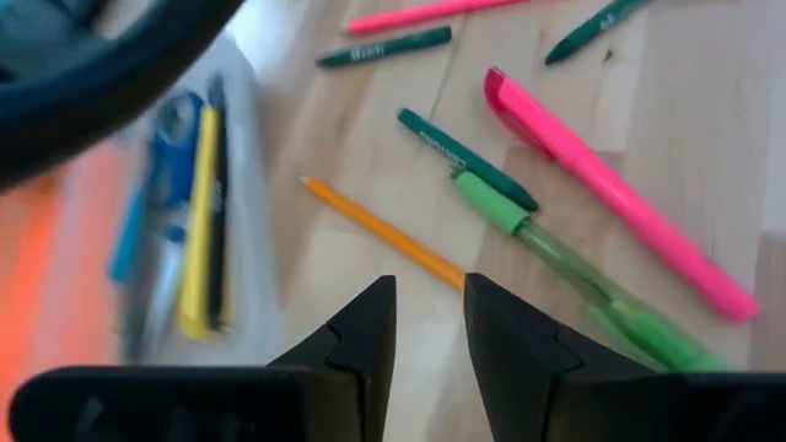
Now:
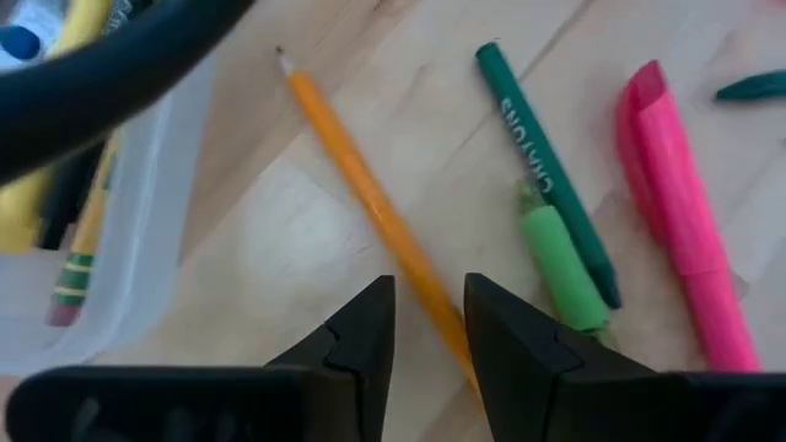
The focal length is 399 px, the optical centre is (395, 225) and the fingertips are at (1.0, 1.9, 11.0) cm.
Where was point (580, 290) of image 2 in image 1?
[504, 209]
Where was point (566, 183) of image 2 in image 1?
[475, 156]
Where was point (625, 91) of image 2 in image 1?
[485, 90]
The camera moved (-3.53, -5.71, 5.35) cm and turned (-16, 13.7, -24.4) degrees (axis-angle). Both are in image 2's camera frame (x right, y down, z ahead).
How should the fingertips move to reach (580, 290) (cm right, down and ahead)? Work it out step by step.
Same point in image 1: (504, 209)
Lens distortion: small
Corrected for the turn = (504, 209) rotated by (16, -13.7, 24.4) degrees = (431, 126)
Parallax in y = 126 - 290 = -164 px
Pixels from centre = 126 - 225 = -99 px
Depth = (focal length × move down - pixels from centre × move ahead) / parallax = (399 × (-5.71) - (-99) × 5.35) / (-164) = (-2278.29 - (-529.65)) / (-164) = -1748.64 / (-164) = 10.7 cm
Right of the camera = (x - centre x) × depth / focal length = (580 - 395) × 10.7 / 399 = 5.0 cm
Down from the camera = (y - centre y) × depth / focal length = (290 - 225) × 10.7 / 399 = 1.7 cm
Offset = (right, down, depth) - fingertips = (5.0, 1.7, 10.7) - (1.0, 1.9, 11.0) = (4.0, -0.2, -0.3) cm
Between the fingers? maybe
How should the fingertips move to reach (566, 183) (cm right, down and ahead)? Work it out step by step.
Same point in image 1: (475, 156)
Lens distortion: small
Corrected for the turn = (475, 156) rotated by (16, -13.7, 24.4) degrees = (430, 61)
Parallax in x = 430 - 566 = -136 px
Pixels from centre = 430 - 395 = 35 px
Depth = (focal length × move right - pixels from centre × move ahead) / parallax = (399 × (-3.53) - 35 × 5.35) / (-136) = (-1408.47 - 187.25) / (-136) = -1595.72 / (-136) = 11.7 cm
Right of the camera = (x - centre x) × depth / focal length = (566 - 395) × 11.7 / 399 = 5.0 cm
Down from the camera = (y - centre y) × depth / focal length = (183 - 225) × 11.7 / 399 = -1.2 cm
Offset = (right, down, depth) - fingertips = (5.0, -1.2, 11.7) - (1.0, 1.9, 11.0) = (4.0, -3.1, 0.7) cm
Between the fingers? no
